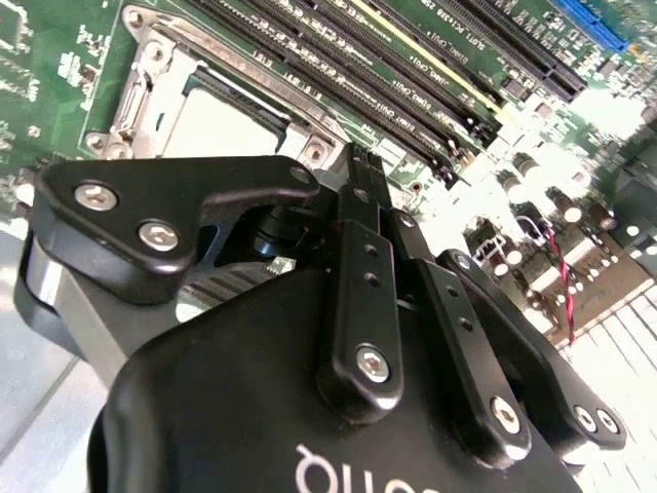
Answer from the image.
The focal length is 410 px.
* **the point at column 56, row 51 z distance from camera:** 158 mm
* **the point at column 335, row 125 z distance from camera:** 165 mm
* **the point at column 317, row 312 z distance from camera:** 83 mm
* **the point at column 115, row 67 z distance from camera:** 160 mm
